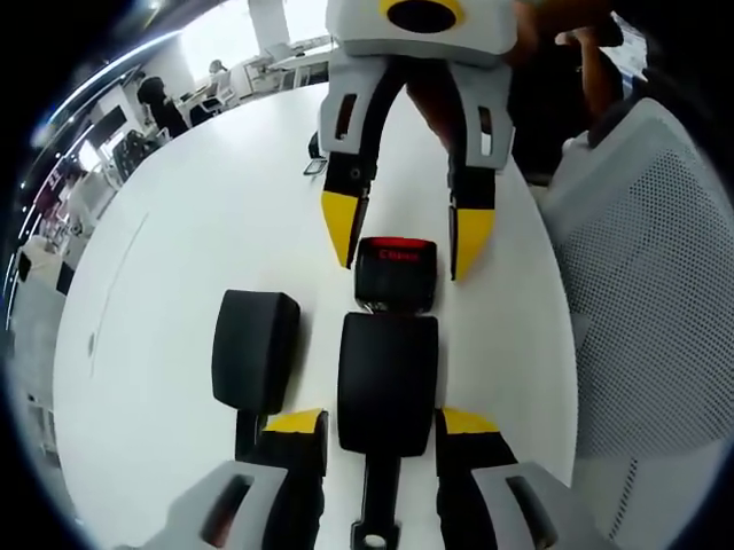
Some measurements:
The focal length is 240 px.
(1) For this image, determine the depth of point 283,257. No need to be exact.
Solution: Its depth is about 0.18 meters.
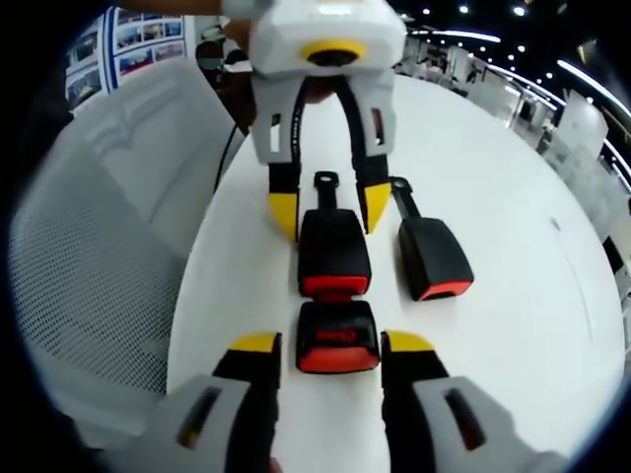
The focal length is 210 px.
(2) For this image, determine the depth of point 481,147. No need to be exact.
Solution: Its depth is about 0.36 meters.
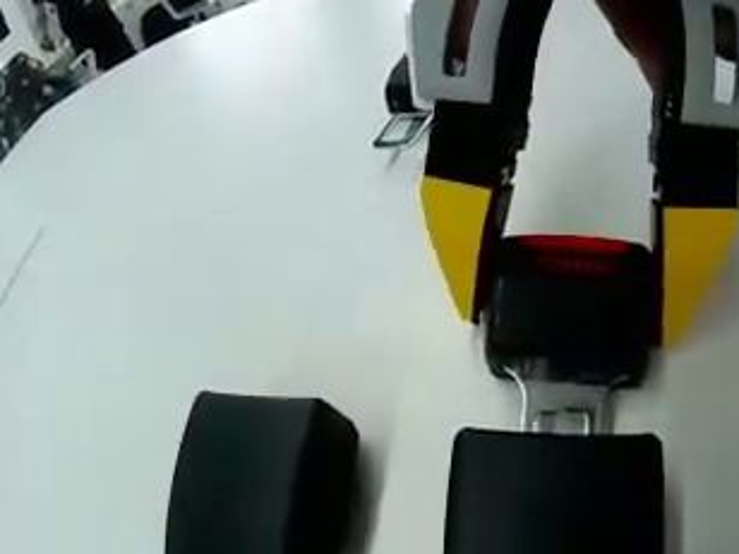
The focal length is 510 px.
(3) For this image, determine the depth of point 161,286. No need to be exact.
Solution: Its depth is about 0.24 meters.
